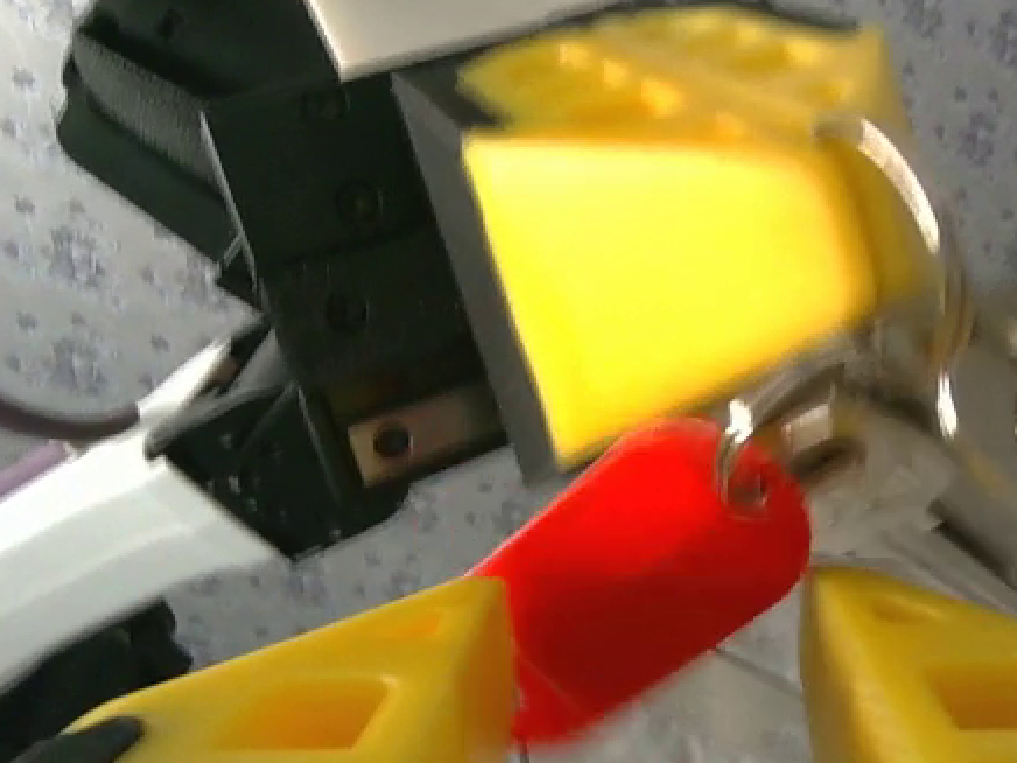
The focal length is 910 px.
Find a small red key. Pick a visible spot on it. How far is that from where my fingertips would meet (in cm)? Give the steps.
Where the fingertips would meet: at (654, 614), depth: about 9.3 cm
Small red key: at (630, 572), depth: about 8.9 cm
Forward = object depth - fingertip depth = 8.9 - 9.3 = -0.4 cm
Right of the fingertips: about -0.2 cm
Down from the fingertips: about -0.6 cm
Straight-line distance = sqrt(forward^2 + right^2 + down^2) = sqrt((-0.4)^2 + (-0.2)^2 + (-0.6)^2) = 0.7 cm
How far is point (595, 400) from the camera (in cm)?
8.7
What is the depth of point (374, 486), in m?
0.152
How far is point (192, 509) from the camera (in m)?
0.268
